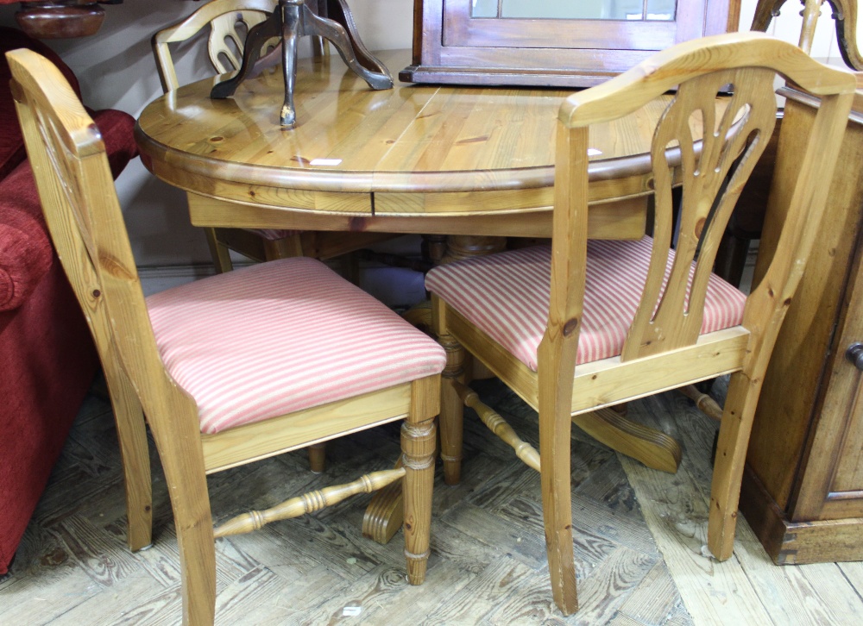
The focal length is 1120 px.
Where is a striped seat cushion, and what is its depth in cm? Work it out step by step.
Pixel: (526, 297)
Opposite edges: (425, 286), (744, 299)
Apparent size = sqrt((744 - 425)**2 + (299 - 286)**2) = 319 px
Real size ~ 57.2 cm
Depth = focal length * real size / apparent size = 1120 * 57.2 / 319 = 200.8 cm
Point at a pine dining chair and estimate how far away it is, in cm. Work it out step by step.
Pixel: (646, 283)
Opposite edges: (551, 585), (780, 41)
Apparent size = sqrt((780 - 551)**2 + (585 - 41)**2) = 590 px
Real size ~ 98.9 cm
Depth = focal length * real size / apparent size = 1120 * 98.9 / 590 = 187.7 cm
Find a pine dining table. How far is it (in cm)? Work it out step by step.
Pixel: (399, 171)
Opposite edges: (140, 119), (645, 222)
Apparent size = sqrt((645 - 140)**2 + (222 - 119)**2) = 515 px
Real size ~ 84.9 cm
Depth = focal length * real size / apparent size = 1120 * 84.9 / 515 = 184.6 cm
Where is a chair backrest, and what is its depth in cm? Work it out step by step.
Pixel: (92, 233)
Opposite edges: (23, 50), (165, 433)
Apparent size = sqrt((165 - 23)**2 + (433 - 50)**2) = 408 px
Real size ~ 58.2 cm
Depth = focal length * real size / apparent size = 1120 * 58.2 / 408 = 159.8 cm
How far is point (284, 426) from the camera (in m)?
1.81
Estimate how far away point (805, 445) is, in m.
2.10
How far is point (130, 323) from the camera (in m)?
1.59
